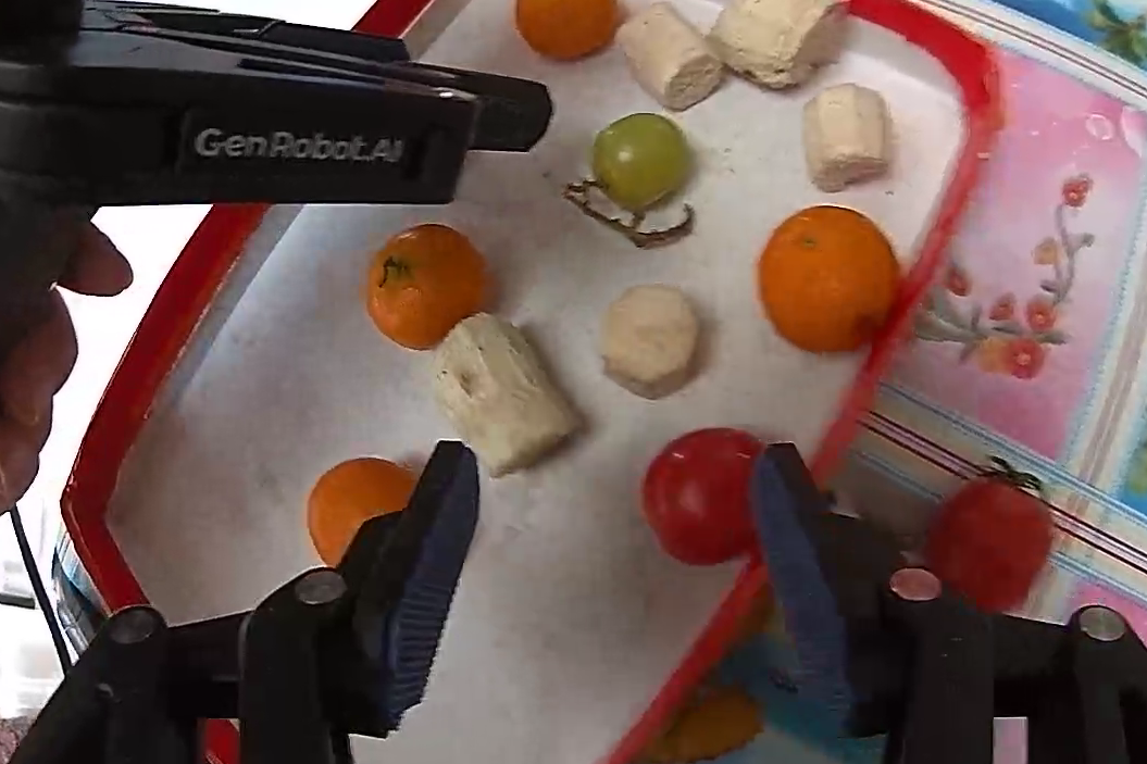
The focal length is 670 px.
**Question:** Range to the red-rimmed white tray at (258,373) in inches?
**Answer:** 8.2 inches

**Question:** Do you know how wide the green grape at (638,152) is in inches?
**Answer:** 1.1 inches

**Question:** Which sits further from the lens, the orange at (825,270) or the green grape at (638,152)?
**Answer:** The green grape

